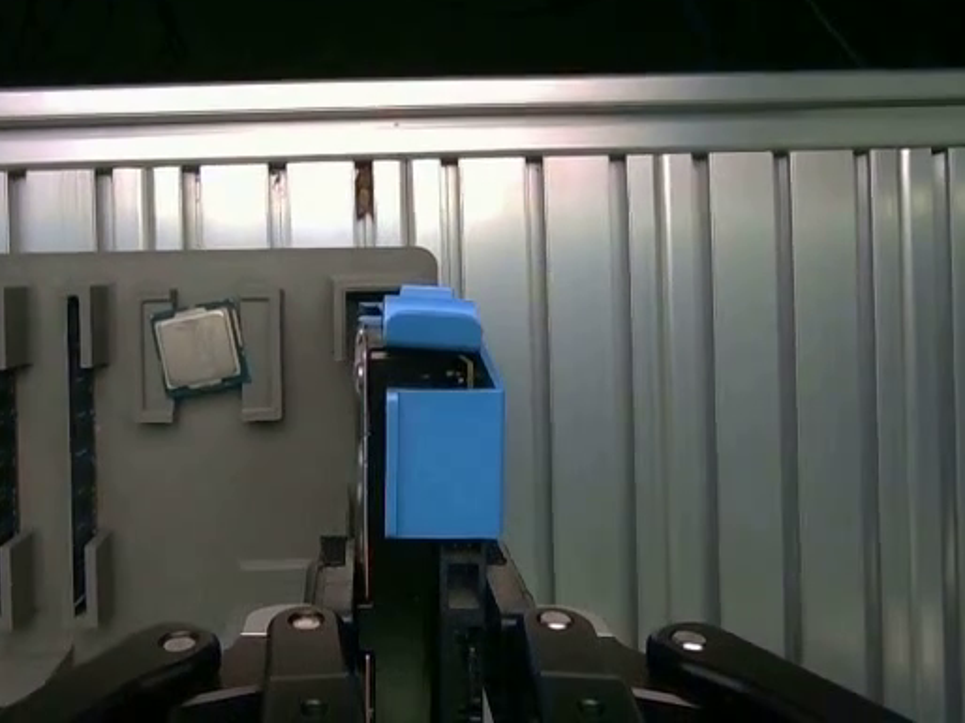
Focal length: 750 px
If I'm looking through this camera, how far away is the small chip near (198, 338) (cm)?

32.2 cm

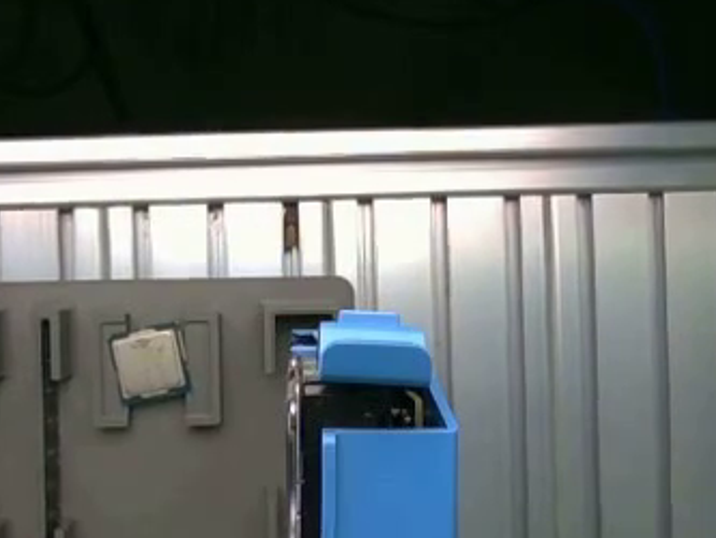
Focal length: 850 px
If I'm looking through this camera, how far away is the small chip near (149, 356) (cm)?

43.3 cm

